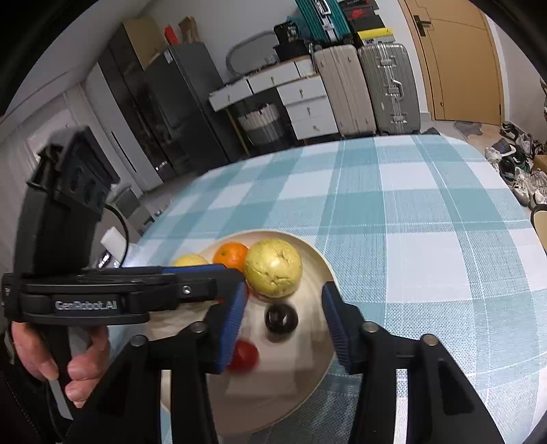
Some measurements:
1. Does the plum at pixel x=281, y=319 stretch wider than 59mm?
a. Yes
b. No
b
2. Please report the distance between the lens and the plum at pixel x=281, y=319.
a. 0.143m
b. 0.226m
a
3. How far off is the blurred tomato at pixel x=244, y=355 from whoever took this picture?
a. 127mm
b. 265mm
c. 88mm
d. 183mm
a
